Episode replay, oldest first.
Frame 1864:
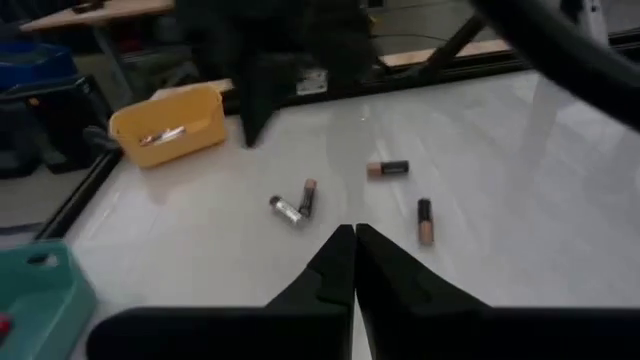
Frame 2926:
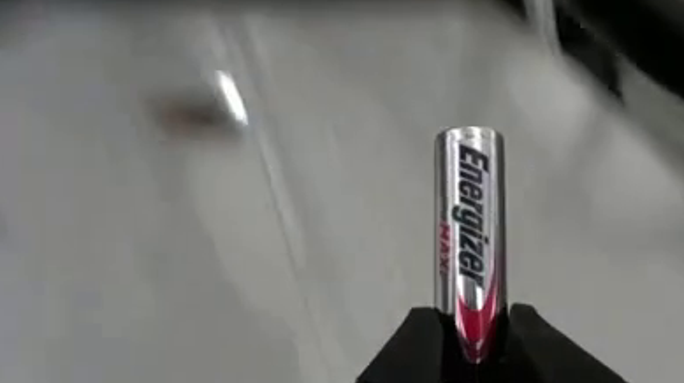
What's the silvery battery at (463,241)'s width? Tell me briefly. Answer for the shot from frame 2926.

To grasp the silvery battery at (463,241), the gripper must open about 0.013 m.

